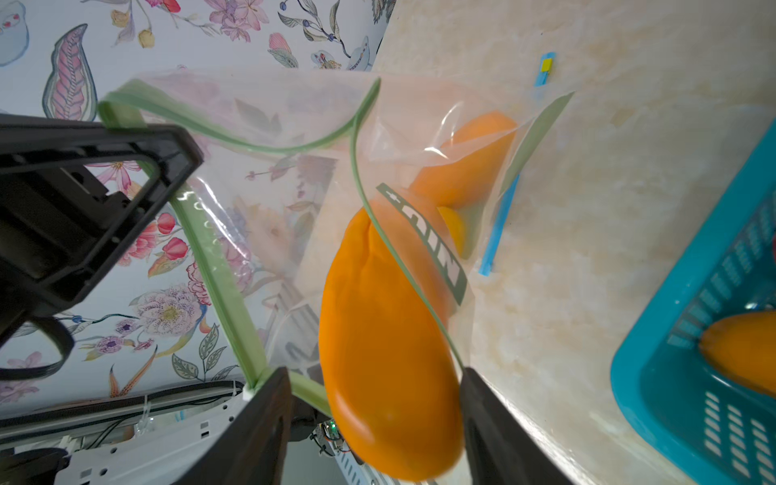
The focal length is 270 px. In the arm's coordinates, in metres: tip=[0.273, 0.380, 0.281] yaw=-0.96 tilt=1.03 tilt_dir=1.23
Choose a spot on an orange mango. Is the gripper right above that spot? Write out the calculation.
Orange mango: pixel (386, 356)
Where the gripper would land: (380, 387)
Gap right in the picture ≈ 0.002 m
Gap up in the picture ≈ 0.010 m
Picture right, in the arm's axes = (cos(yaw), sin(yaw)) = (cos(-0.96), sin(-0.96)) = (0.574, -0.819)
Picture up, in the arm's axes = (-sin(yaw), cos(yaw)) = (0.819, 0.574)
Move = gap right * picture right + gap up * picture up = 0.002 * (0.574, -0.819) + 0.010 * (0.819, 0.574) = (0.009, 0.004) m
Goal = tip + move = (0.273, 0.380) + (0.009, 0.004) = (0.282, 0.384) m
Length of the move = sqrt(0.009^2 + 0.004^2) = 0.010 m
Lined up (within 0.02 m)? 0.010 < 0.02, so yes
